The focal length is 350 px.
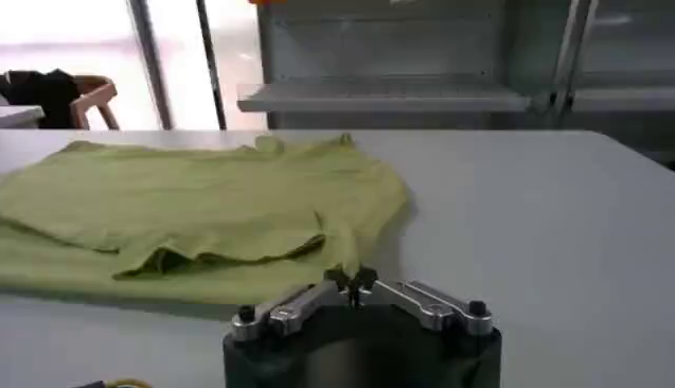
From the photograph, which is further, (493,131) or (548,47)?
(548,47)

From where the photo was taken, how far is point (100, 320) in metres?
0.226

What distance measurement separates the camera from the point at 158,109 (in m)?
1.853

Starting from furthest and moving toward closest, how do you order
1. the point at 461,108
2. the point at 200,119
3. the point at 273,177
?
the point at 200,119 → the point at 461,108 → the point at 273,177

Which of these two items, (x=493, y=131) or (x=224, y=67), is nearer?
(x=493, y=131)

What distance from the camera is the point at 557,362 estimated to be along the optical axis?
0.602ft

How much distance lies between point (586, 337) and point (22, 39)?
257.3 cm

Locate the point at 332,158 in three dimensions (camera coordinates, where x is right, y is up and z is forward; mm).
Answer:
(-7, 47, 470)

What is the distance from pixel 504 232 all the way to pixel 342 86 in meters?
1.053

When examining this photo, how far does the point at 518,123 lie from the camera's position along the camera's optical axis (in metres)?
1.170

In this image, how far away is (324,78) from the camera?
1383 millimetres

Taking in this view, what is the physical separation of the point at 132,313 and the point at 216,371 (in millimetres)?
83

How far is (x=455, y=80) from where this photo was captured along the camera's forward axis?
1.256 m

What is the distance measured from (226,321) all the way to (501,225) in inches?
9.42

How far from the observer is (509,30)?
1234 mm

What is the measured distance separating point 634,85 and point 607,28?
0.735ft

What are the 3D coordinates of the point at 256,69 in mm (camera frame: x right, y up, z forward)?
(-376, 580, 1650)

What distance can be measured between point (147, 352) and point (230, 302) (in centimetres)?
5.3

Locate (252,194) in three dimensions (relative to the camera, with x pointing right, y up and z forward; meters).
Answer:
(-0.092, -0.001, 0.384)

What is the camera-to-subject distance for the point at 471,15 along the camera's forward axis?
4.125 ft

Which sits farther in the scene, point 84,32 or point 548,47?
point 84,32

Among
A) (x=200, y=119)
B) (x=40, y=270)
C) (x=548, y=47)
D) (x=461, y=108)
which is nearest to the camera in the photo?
(x=40, y=270)

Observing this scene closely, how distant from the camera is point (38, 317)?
23.0 centimetres
